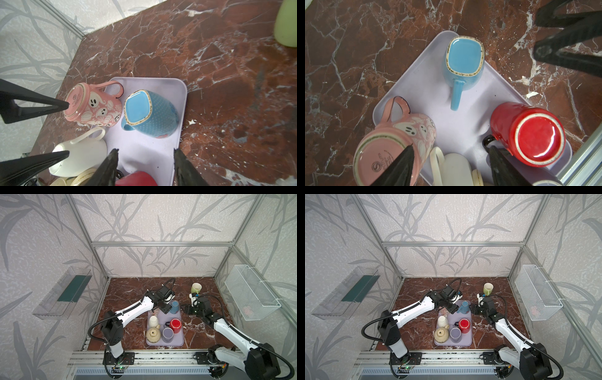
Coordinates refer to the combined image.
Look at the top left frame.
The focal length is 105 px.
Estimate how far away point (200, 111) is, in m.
0.213
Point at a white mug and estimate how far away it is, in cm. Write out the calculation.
Pixel: (83, 154)
Opposite edges: (72, 139), (85, 170)
Size in pixels = √((85 - 72)² + (170 - 139)²) = 34 px
Physical size ≈ 7.2 cm
Depth = focal length · physical size / size in pixels = 105 · 7.2 / 34 = 22.2 cm
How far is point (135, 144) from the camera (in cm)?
25.5
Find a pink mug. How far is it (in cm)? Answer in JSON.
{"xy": [96, 106], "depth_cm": 23.9}
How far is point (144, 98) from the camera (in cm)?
16.1
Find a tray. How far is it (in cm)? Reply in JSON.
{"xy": [180, 99], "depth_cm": 23.6}
